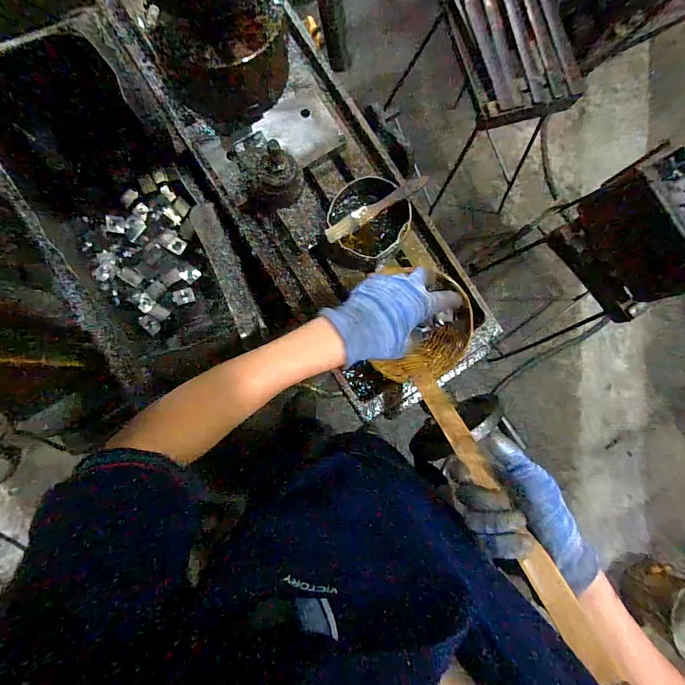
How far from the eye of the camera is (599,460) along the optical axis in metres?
1.40

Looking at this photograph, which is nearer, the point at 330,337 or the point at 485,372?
the point at 330,337

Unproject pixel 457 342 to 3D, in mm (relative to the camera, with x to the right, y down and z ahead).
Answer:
(145, 0, 463)

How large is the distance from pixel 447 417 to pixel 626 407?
57.21 inches

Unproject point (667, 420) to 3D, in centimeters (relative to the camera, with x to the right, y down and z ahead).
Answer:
(117.5, 28.2, 133.5)

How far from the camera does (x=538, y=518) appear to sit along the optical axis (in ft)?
1.02

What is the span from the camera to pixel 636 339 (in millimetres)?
1450

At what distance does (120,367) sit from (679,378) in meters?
1.60

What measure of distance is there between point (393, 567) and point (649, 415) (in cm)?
156.0

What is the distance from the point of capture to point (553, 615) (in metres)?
0.28

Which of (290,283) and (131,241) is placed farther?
(131,241)

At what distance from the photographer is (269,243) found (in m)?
0.52

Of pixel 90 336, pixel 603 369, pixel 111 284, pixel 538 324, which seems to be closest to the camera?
pixel 90 336

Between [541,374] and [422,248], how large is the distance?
45.42 inches

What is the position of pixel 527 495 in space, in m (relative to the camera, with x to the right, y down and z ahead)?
(0.160, 0.132, 0.318)

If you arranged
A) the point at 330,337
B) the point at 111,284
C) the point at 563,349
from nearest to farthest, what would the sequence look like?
the point at 330,337 → the point at 111,284 → the point at 563,349

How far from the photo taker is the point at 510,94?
2.894 feet

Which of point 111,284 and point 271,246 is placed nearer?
point 271,246

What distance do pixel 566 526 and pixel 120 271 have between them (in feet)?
2.18

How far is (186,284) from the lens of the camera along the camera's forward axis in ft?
2.10

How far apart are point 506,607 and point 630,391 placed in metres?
1.55

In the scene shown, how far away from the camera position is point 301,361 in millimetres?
334

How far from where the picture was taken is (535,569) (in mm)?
296
